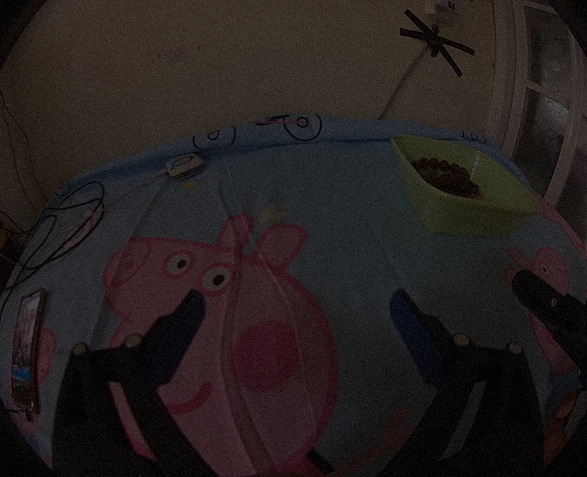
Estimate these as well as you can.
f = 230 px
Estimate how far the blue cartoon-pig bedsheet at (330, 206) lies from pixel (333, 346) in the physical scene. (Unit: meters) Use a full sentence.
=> Measured in 3D, the distance from pixel (333, 346) to the blue cartoon-pig bedsheet at (330, 206) is 0.148 m.
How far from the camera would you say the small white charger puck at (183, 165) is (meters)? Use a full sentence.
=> The depth at the small white charger puck at (183, 165) is 0.328 m.
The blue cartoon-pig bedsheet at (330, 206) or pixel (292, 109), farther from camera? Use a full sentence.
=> Comparing how far the blue cartoon-pig bedsheet at (330, 206) and pixel (292, 109) are from the camera, the farther is pixel (292, 109).
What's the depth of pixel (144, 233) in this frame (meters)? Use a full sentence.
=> Relative to the camera, pixel (144, 233) sits at a depth of 0.220 m.
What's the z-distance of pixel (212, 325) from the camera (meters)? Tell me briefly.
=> The depth at pixel (212, 325) is 0.141 m.
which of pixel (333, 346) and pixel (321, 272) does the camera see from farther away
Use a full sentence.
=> Of pixel (333, 346) and pixel (321, 272), the more distant from the viewpoint is pixel (321, 272).
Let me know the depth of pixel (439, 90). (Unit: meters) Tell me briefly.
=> The distance between the lens and pixel (439, 90) is 0.359 m.
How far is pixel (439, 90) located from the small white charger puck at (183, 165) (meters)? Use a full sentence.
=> The estimated distance from the small white charger puck at (183, 165) to pixel (439, 90) is 0.553 m.
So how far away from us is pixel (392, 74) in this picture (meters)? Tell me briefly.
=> The camera sees pixel (392, 74) at a depth of 0.339 m.
